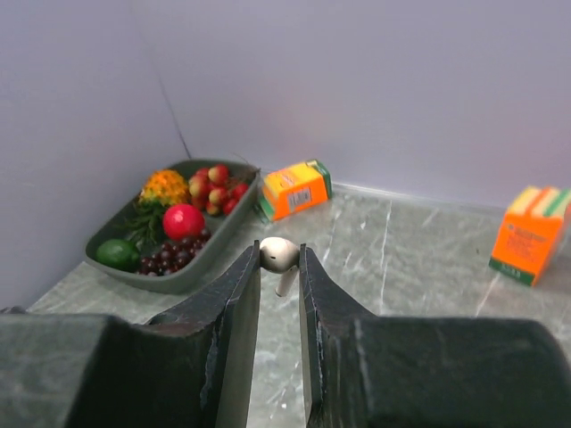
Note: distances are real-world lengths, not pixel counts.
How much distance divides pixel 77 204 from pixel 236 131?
38.3cm

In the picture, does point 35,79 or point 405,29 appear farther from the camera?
point 35,79

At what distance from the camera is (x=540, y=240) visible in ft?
1.57

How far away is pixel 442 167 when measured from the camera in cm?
67.6

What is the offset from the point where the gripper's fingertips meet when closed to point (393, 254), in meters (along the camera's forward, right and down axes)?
(0.470, 0.184, 0.056)

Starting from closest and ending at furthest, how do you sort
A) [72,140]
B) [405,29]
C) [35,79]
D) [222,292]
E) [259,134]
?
[222,292], [405,29], [35,79], [72,140], [259,134]

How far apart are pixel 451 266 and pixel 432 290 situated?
64 mm

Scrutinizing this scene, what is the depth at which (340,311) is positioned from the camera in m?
0.08

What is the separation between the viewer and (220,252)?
664 millimetres

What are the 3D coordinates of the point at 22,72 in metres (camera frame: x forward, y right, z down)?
(0.593, -0.460, -0.239)

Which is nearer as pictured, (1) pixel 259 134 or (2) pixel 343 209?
(2) pixel 343 209

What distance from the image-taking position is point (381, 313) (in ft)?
1.75

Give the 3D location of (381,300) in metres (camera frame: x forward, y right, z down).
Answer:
(0.550, 0.140, 0.139)

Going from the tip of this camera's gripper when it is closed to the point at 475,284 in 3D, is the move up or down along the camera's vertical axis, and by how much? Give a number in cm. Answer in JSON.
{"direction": "down", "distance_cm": 9.6}

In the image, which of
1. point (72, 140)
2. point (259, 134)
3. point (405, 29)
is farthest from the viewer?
point (259, 134)

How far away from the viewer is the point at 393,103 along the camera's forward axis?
0.64m

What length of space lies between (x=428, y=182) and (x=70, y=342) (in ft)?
2.44

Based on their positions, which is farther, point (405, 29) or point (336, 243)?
point (336, 243)

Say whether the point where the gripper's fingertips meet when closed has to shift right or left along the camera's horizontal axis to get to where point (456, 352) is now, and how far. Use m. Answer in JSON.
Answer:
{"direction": "right", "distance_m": 0.020}

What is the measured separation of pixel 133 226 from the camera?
27.39 inches

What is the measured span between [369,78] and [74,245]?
2.237ft

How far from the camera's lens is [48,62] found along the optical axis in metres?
0.63

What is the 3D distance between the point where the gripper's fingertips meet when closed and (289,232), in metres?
0.55

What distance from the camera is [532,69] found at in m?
0.51

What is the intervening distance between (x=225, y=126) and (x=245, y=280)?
0.80 meters

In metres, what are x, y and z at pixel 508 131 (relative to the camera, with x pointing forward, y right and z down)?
(0.579, 0.362, -0.135)

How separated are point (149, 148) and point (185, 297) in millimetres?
425
